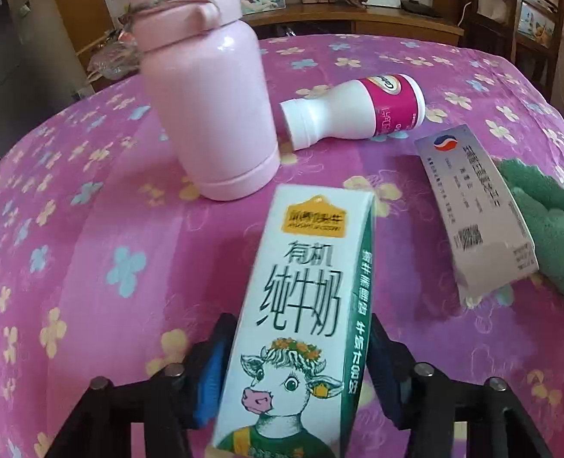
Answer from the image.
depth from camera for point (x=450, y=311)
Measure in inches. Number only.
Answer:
4.5
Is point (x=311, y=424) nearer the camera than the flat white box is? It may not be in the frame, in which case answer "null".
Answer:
yes
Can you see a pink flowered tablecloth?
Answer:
yes
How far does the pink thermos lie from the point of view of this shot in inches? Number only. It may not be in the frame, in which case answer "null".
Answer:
4.6
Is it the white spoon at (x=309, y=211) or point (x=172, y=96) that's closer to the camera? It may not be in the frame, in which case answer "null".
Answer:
null
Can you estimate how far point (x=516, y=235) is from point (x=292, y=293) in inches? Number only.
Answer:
4.5
